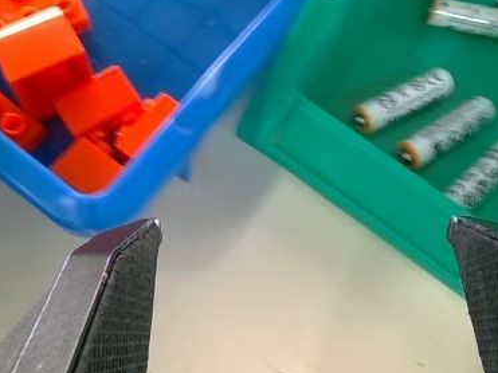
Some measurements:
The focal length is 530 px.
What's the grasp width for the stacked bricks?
3.2 centimeters
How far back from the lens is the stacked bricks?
20.2 centimeters
